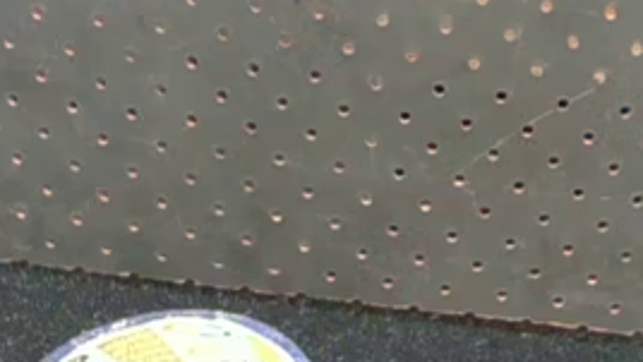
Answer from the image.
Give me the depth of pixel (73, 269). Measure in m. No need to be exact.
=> around 0.38 m
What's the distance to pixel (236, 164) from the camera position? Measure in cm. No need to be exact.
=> around 35 cm
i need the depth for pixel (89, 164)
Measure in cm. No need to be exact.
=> around 36 cm
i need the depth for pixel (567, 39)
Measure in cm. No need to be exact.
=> around 31 cm
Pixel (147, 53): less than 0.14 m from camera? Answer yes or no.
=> no
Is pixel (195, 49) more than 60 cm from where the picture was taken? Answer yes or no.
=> no
